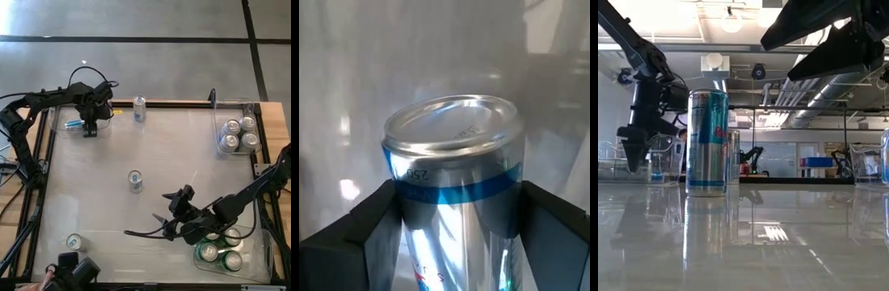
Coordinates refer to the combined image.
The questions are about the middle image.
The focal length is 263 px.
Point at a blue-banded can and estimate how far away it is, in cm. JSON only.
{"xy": [453, 173], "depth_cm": 7.3}
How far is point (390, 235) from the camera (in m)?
0.082
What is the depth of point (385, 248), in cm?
7.8
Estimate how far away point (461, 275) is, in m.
0.088
